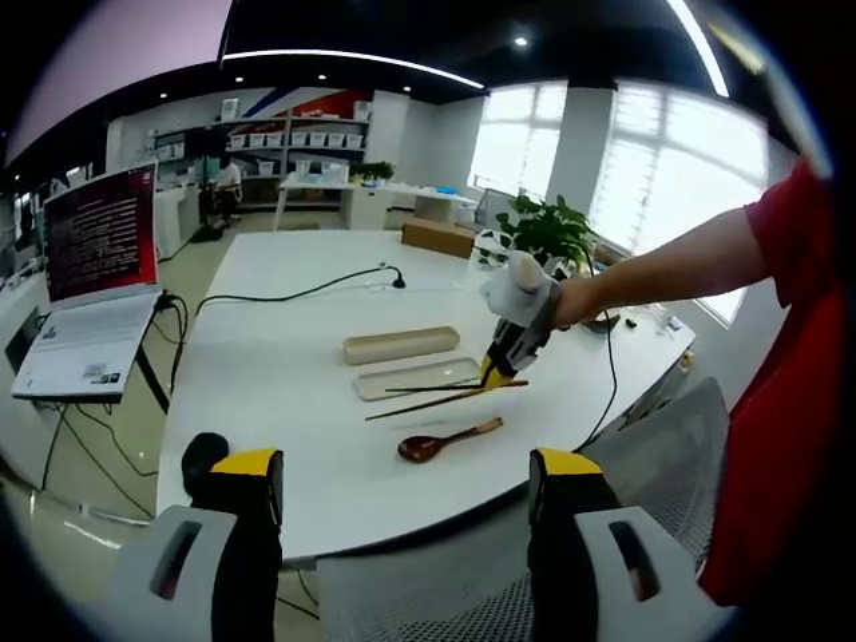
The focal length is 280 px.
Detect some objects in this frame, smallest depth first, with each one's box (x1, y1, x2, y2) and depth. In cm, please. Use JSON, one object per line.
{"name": "black computer mouse", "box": [182, 432, 230, 498], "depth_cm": 26.6}
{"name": "brown wooden spoon", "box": [397, 417, 503, 463], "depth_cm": 35.4}
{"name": "green potted plant", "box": [479, 195, 591, 273], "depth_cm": 100.1}
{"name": "brown cardboard box", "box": [401, 218, 475, 259], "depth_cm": 112.9}
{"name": "green potted plant", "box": [350, 162, 395, 182], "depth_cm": 334.2}
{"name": "white storage bin", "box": [354, 100, 372, 122], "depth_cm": 446.8}

